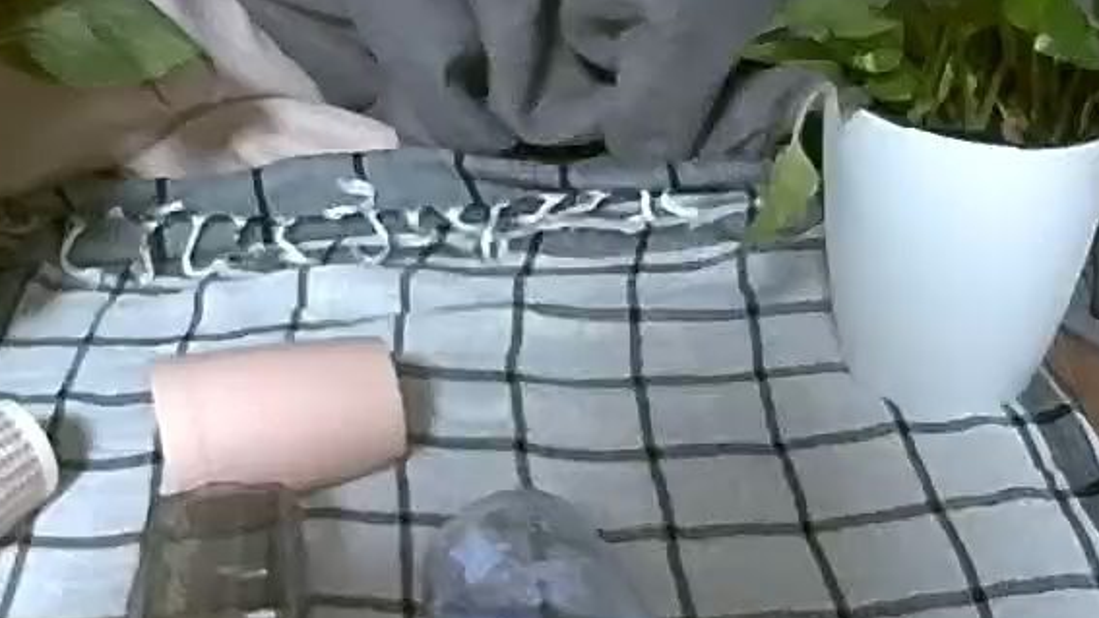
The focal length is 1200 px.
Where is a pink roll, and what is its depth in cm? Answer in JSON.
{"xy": [316, 409], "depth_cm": 49.8}
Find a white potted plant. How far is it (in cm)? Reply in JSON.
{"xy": [972, 68], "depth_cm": 50.8}
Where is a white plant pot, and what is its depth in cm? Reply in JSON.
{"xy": [962, 245], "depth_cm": 49.2}
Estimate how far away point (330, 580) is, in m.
0.486
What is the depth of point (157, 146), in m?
0.697
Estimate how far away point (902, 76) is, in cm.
48.1
